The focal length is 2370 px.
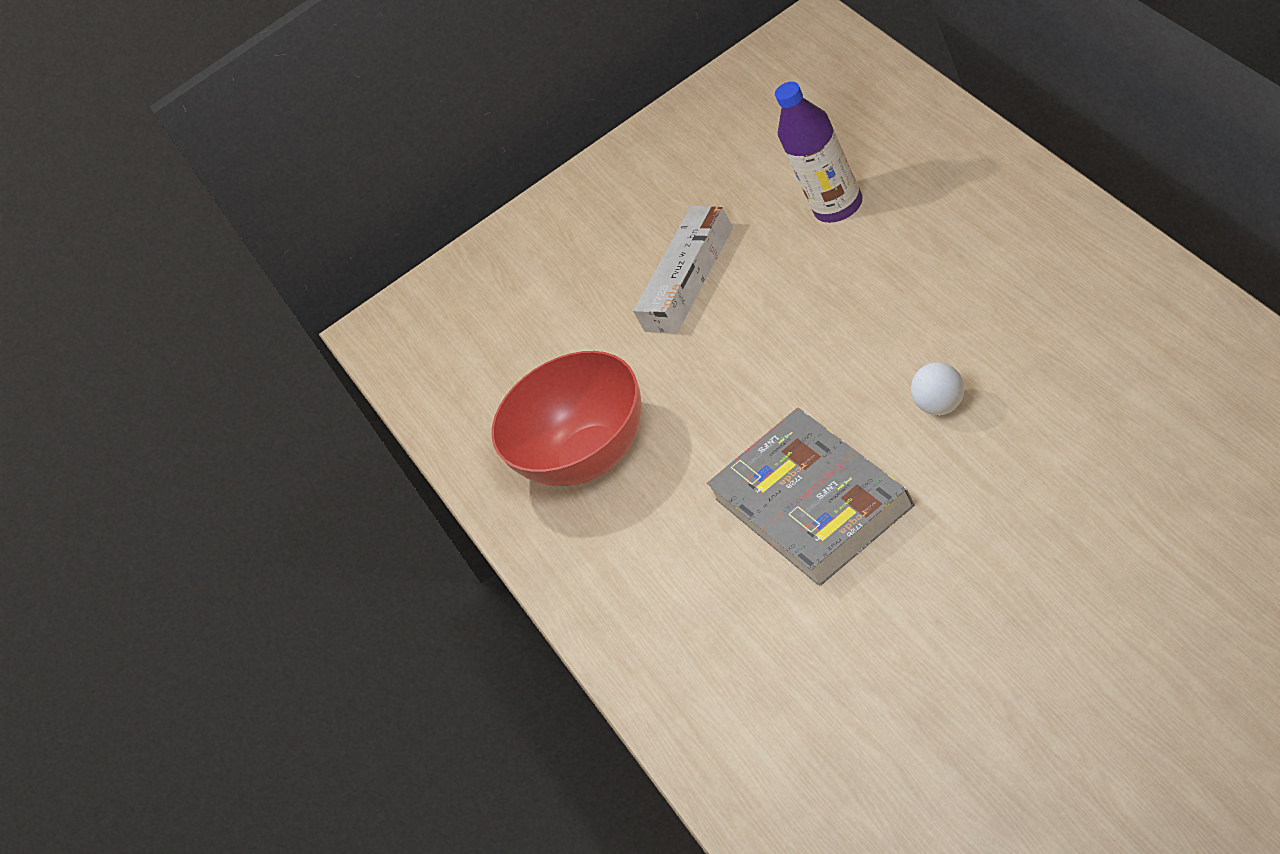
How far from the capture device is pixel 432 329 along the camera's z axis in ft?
9.788

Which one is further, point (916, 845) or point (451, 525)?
point (451, 525)

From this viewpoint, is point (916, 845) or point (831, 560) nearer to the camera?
point (916, 845)

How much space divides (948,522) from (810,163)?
0.525 m

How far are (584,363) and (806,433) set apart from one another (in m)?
0.308

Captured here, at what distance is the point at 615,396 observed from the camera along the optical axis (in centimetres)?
273.3

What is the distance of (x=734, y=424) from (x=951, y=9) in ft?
2.775

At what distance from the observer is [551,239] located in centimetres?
301.2

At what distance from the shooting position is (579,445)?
2.732 m

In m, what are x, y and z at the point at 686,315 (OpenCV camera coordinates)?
(0.055, -0.132, 2.815)

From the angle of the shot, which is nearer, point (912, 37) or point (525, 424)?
point (525, 424)

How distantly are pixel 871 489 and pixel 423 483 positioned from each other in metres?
1.054

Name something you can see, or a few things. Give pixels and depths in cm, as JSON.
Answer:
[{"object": "ball", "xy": [937, 388], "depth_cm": 251.0}, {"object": "book", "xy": [810, 495], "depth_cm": 250.6}]

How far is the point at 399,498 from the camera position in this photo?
3721 mm

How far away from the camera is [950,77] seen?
153.05 inches

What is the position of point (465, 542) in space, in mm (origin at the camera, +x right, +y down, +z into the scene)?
(-255, 169, 3470)

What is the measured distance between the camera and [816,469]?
2528 mm

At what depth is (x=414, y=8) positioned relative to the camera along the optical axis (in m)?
2.981
